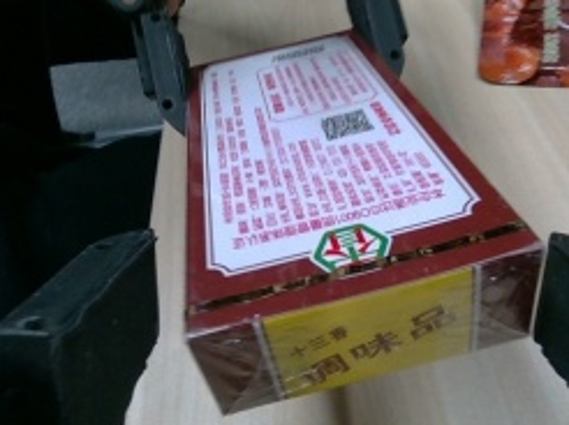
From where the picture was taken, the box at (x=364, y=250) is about 94 mm away.
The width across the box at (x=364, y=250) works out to 60 mm.
